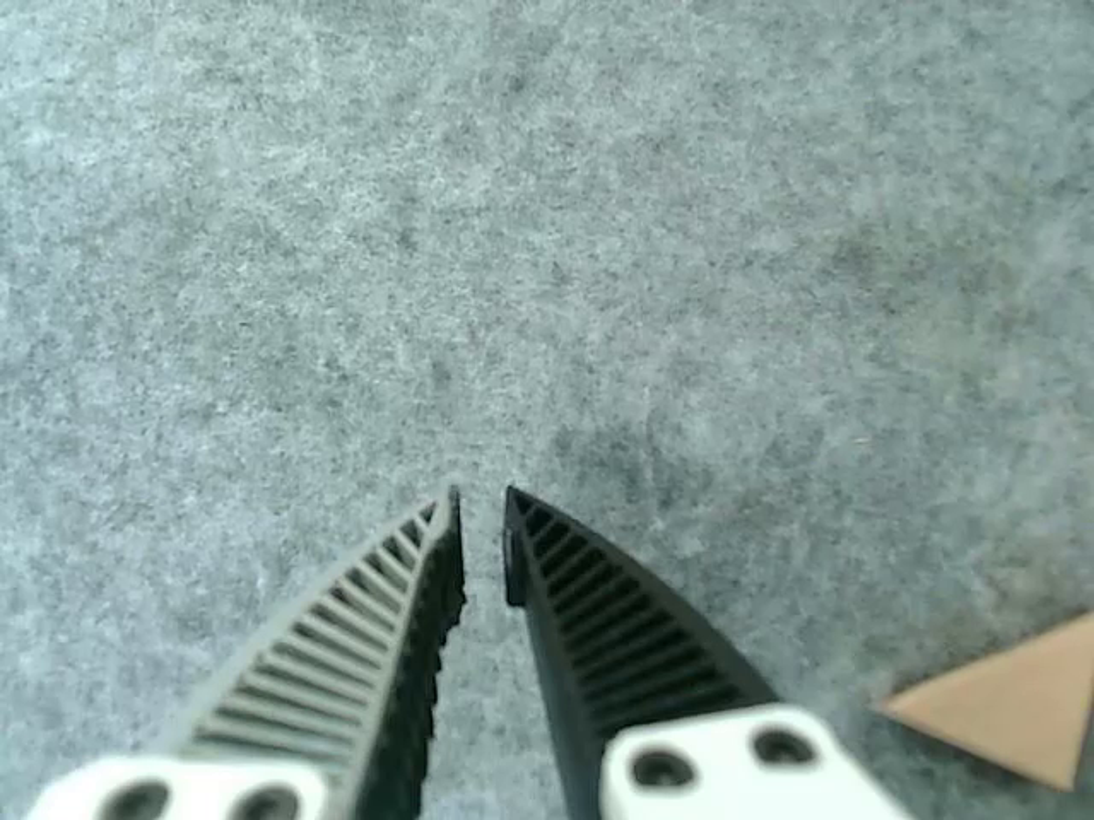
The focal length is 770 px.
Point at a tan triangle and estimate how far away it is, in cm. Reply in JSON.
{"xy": [1009, 701], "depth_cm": 13.9}
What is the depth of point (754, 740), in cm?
7.5
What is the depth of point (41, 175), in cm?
17.8
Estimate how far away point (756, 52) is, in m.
0.17
